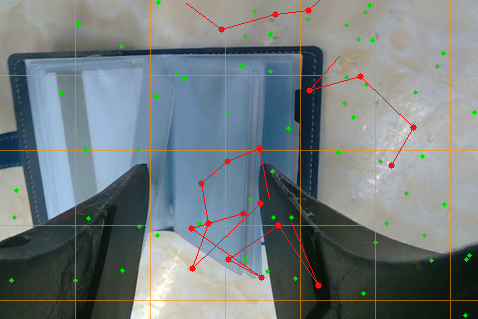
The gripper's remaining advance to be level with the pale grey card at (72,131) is three centimetres.
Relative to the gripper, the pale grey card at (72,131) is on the left.
